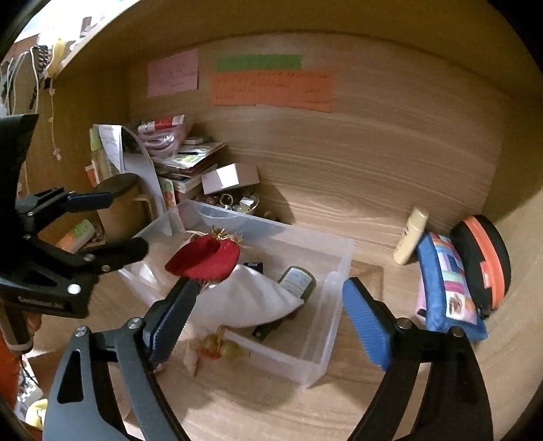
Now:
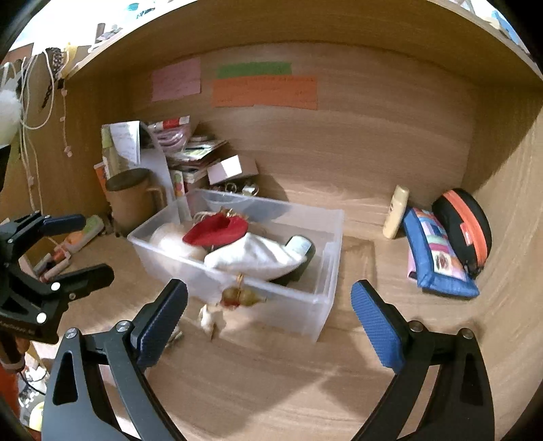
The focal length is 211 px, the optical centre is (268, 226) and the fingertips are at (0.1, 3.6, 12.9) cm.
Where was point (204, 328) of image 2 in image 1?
[187, 366]
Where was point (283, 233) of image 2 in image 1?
[283, 255]
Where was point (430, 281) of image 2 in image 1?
[439, 326]
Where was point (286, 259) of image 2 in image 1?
[279, 303]
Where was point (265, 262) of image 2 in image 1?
[254, 308]
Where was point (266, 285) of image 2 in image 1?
[251, 343]
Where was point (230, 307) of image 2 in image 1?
[211, 356]
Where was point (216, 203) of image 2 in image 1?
[209, 217]
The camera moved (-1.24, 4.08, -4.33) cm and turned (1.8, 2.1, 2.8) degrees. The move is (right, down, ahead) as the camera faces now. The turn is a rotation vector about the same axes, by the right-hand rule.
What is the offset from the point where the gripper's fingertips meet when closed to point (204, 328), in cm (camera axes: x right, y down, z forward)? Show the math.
Same point in image 1: (187, 366)
Lens distortion: too large to triangulate
Estimated depth ≈ 20.8 cm
Right of the camera ≈ -7.1 cm
Down from the camera ≈ 11.5 cm
Offset = (right, down, depth) - fingertips = (-7.1, 11.5, 20.8) - (0.1, 3.6, 12.9) = (-7.2, 7.9, 7.9) cm
Between the fingers? no
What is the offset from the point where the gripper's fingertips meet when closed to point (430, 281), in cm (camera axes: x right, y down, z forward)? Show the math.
Same point in image 1: (439, 326)
Lens distortion: too large to triangulate
Estimated depth ≈ 20.6 cm
Right of the camera ≈ 21.0 cm
Down from the camera ≈ 7.1 cm
Offset = (right, down, depth) - fingertips = (21.0, 7.1, 20.6) - (0.1, 3.6, 12.9) = (20.9, 3.5, 7.7) cm
Between the fingers? no
